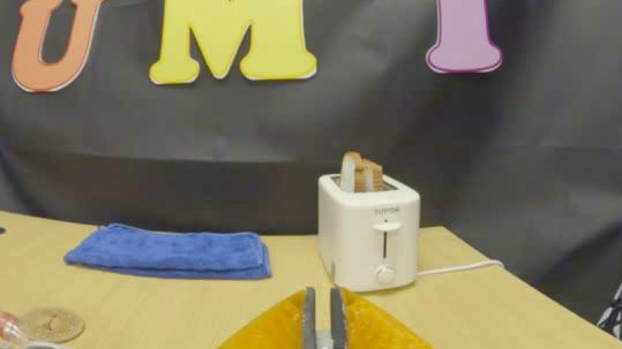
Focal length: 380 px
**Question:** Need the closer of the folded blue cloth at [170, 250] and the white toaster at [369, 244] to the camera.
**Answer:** The white toaster.

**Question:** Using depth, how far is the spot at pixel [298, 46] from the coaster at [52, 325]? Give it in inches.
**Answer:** Approximately 26.1 inches.

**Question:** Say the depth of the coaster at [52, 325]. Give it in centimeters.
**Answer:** Approximately 36.3 centimeters.

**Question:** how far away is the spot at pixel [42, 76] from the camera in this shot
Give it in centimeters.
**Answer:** Approximately 73.3 centimeters.

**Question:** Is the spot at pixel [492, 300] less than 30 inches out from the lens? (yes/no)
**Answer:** Yes.

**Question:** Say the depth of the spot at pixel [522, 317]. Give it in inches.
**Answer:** Approximately 15.1 inches.

